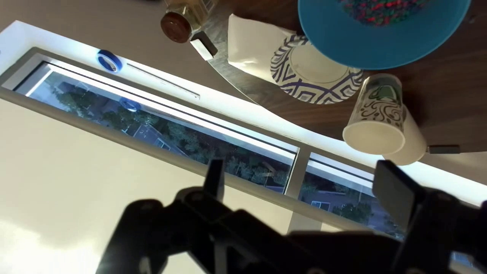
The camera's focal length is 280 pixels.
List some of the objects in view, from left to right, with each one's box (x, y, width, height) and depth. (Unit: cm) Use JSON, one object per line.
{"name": "blue tape roll", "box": [97, 50, 26, 23], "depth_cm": 107.5}
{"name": "jar with brown lid", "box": [161, 0, 57, 43], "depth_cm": 39.0}
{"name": "white napkin", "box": [228, 14, 67, 69], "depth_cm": 49.3}
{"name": "patterned paper plate", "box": [271, 35, 92, 69], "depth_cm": 50.5}
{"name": "blue bowl", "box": [298, 0, 173, 70], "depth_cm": 38.9}
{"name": "paper cup", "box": [343, 73, 62, 82], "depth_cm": 42.7}
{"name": "paper cup", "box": [384, 105, 43, 61], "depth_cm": 53.3}

